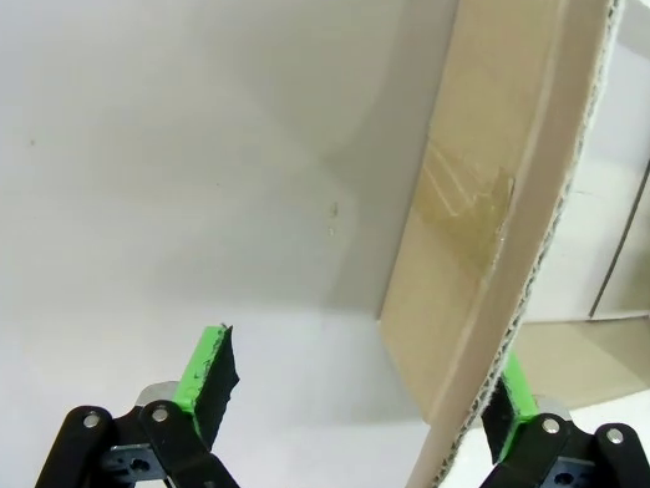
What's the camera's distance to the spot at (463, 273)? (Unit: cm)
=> 22.2 cm
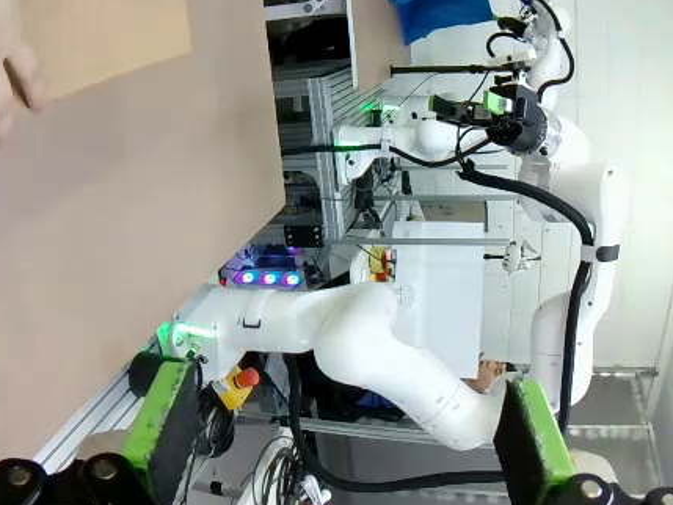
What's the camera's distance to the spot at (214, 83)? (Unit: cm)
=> 85.6 cm
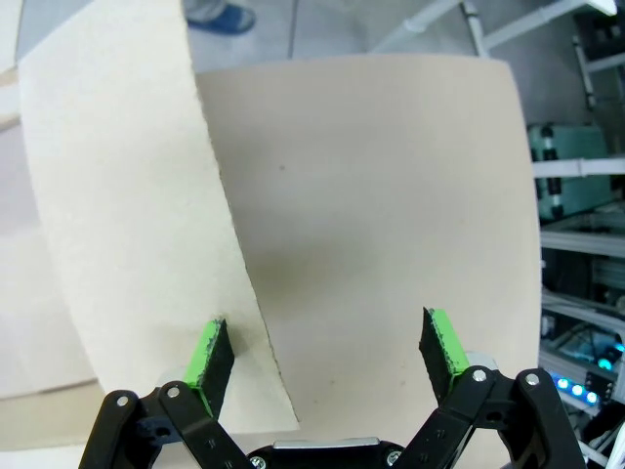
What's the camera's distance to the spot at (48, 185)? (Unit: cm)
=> 14.1 cm
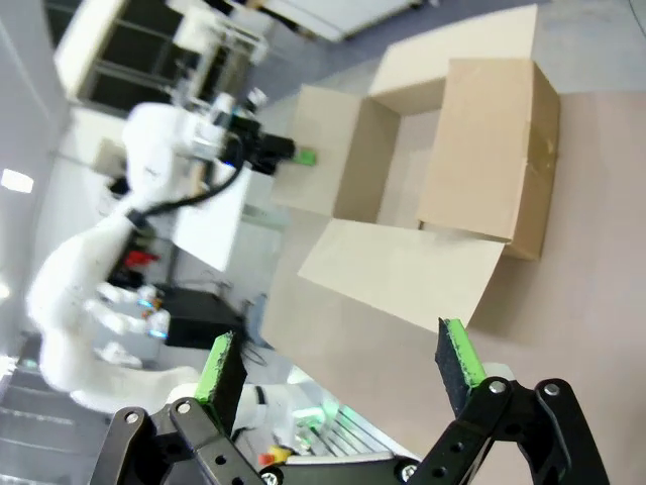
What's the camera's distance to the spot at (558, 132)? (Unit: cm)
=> 43.1 cm
